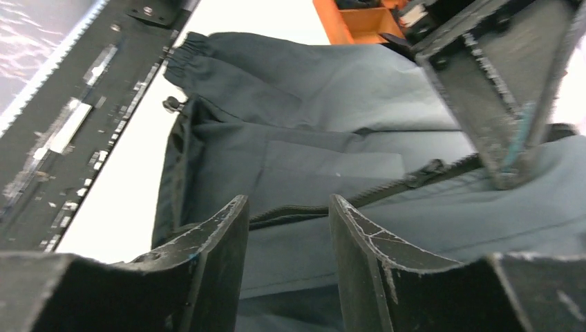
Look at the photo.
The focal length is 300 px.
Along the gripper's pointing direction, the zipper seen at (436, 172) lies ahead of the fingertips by 3.1 centimetres.
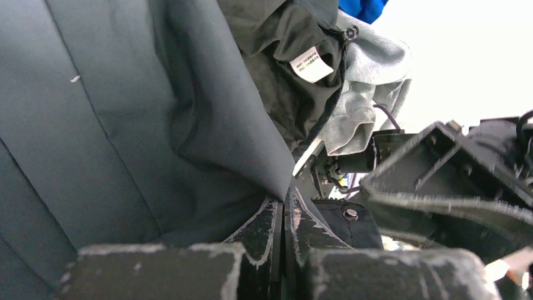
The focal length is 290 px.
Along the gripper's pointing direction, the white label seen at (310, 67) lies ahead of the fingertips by 21.9 centimetres.
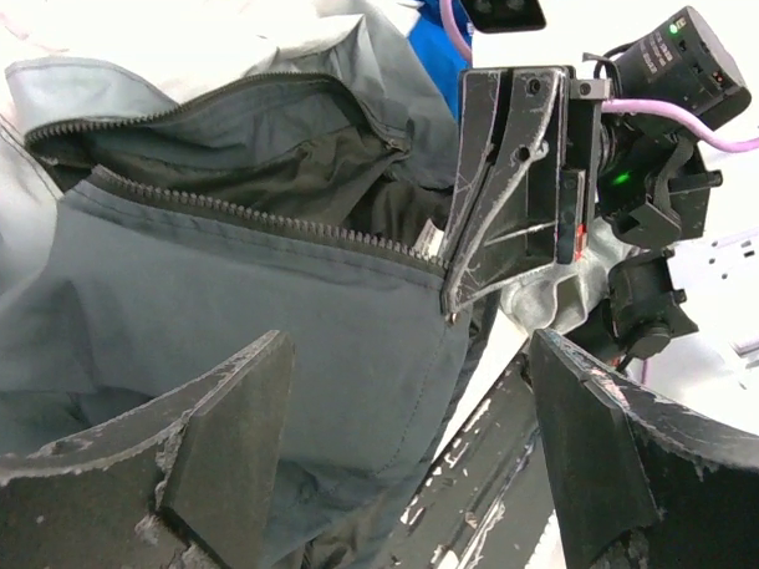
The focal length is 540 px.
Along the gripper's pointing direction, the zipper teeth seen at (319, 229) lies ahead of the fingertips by 7.8 centimetres.
